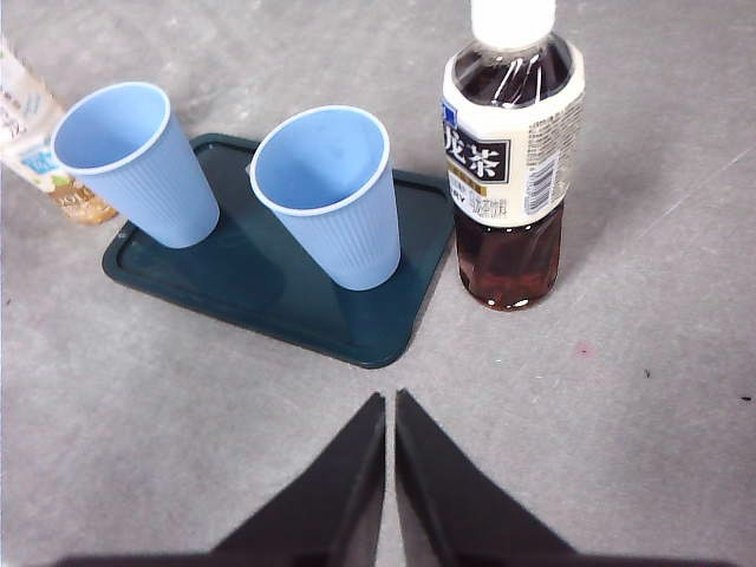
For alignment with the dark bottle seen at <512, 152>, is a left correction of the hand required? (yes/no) No
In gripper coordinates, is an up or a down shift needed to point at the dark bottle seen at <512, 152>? Up
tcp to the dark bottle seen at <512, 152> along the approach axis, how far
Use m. ~0.130 metres
